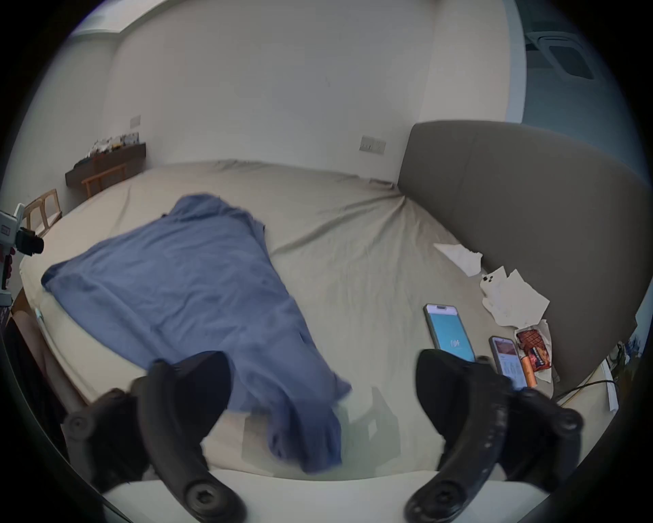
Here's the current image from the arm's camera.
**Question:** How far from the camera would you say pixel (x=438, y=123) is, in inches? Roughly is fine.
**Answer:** It's roughly 29 in from the lens.

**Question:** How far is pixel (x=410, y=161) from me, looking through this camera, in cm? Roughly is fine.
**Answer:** Depth: 109 cm.

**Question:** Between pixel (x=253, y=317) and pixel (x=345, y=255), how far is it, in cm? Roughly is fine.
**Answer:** Approximately 24 cm.

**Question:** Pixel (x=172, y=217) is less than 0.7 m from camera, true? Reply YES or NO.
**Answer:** YES

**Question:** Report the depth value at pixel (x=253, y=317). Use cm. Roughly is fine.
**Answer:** About 24 cm from the camera.

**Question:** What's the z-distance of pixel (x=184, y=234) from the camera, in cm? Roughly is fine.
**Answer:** 37 cm.

